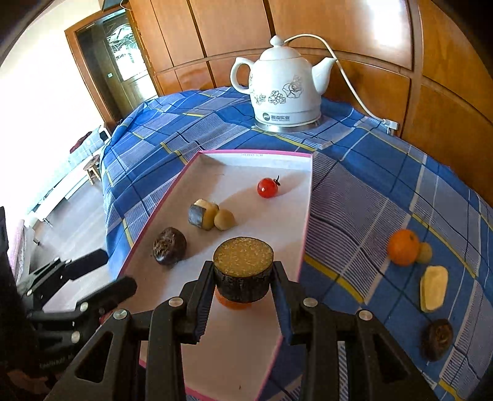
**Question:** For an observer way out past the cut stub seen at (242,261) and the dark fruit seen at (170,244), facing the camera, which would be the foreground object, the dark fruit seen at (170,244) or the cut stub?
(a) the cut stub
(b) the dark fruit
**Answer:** b

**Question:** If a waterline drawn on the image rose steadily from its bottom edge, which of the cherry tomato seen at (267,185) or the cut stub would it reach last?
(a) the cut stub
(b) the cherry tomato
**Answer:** b

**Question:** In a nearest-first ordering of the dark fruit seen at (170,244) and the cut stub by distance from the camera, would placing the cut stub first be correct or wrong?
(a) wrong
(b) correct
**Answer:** b

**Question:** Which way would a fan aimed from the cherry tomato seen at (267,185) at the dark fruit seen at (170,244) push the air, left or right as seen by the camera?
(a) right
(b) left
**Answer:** b

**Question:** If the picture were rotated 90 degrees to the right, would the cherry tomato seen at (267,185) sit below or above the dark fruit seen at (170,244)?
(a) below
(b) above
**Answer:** a

